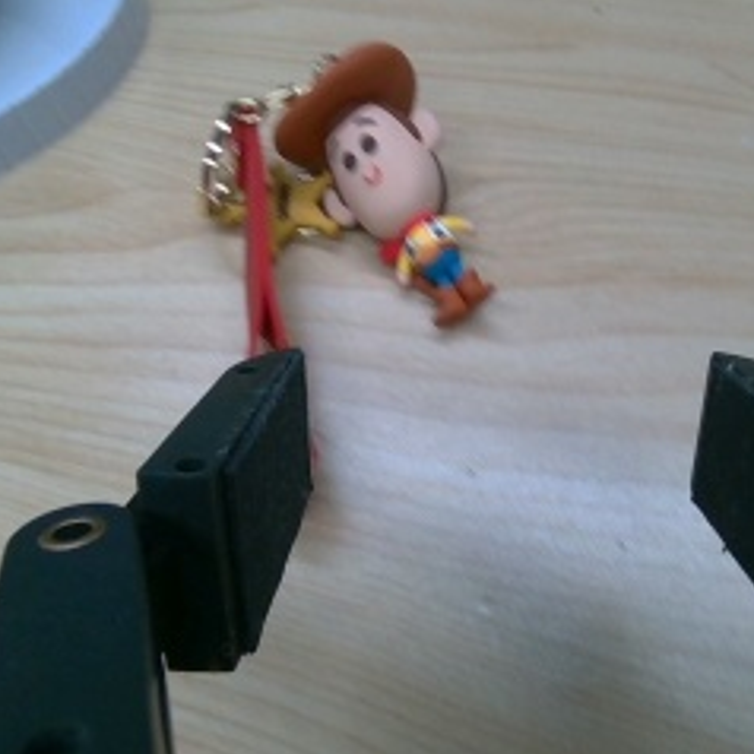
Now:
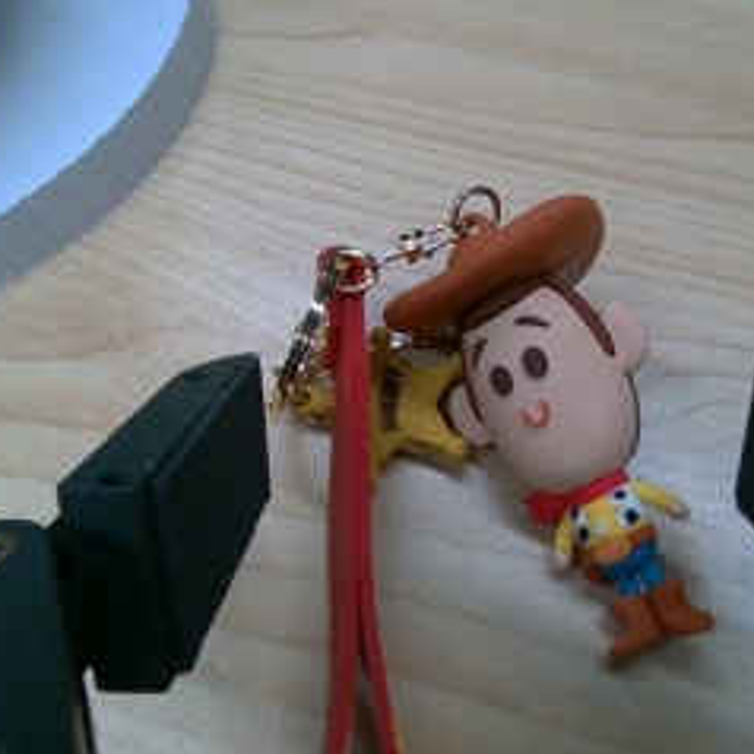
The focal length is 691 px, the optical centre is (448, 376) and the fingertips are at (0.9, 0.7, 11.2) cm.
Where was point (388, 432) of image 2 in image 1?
[283, 221]
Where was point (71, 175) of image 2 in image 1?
[46, 90]
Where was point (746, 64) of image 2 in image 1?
[534, 6]
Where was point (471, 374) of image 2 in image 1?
[333, 169]
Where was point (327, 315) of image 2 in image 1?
[234, 145]
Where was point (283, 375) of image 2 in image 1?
[203, 190]
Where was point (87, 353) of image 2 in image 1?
[65, 209]
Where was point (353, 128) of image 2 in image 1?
[254, 63]
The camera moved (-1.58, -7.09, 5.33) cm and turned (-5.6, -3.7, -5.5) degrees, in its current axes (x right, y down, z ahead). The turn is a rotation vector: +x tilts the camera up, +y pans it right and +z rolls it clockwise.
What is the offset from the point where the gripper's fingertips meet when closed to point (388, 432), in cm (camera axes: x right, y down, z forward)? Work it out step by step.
In image 1: (283, 221)
Lens distortion: small
With the camera's turn undone = (283, 221) rotated by (5.6, 3.7, 5.5) degrees = (345, 137)
Parallax in y = 137 - 432 = -295 px
Pixels from centre = 137 - 376 = -239 px
Depth = (focal length * move down - pixels from centre * move ahead) / parallax = (691 * (-7.09) - (-239) * 5.33) / (-295) = (-4899.19 - (-1273.87)) / (-295) = -3625.32 / (-295) = 12.3 cm
Right of the camera = (x - centre x) * depth / focal length = (388 - 448) * 12.3 / 691 = -1.1 cm
Down from the camera = (y - centre y) * depth / focal length = (432 - 376) * 12.3 / 691 = 1.0 cm
From the fingertips = (right, down, depth) - fingertips = (-1.1, 1.0, 12.3) - (0.9, 0.7, 11.2) = (-2.0, 0.3, 1.1) cm
Would closing now pinch that exact spot? maybe
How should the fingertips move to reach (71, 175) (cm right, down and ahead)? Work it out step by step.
In image 1: (46, 90)
Lens distortion: small
With the camera's turn undone = (46, 90) rotated by (5.6, 3.7, 5.5) degrees = (118, -18)
Parallax in y = -18 - 175 = -193 px
Pixels from centre = -18 - 376 = -394 px
Depth = (focal length * move down - pixels from centre * move ahead) / parallax = (691 * (-7.09) - (-394) * 5.33) / (-193) = (-4899.19 - (-2100.02)) / (-193) = -2799.17 / (-193) = 14.5 cm
Right of the camera = (x - centre x) * depth / focal length = (71 - 448) * 14.5 / 691 = -7.9 cm
Down from the camera = (y - centre y) * depth / focal length = (175 - 376) * 14.5 / 691 = -4.2 cm
From the fingertips = (right, down, depth) - fingertips = (-7.9, -4.2, 14.5) - (0.9, 0.7, 11.2) = (-8.8, -4.9, 3.3) cm
Would closing now pinch that exact spot? no
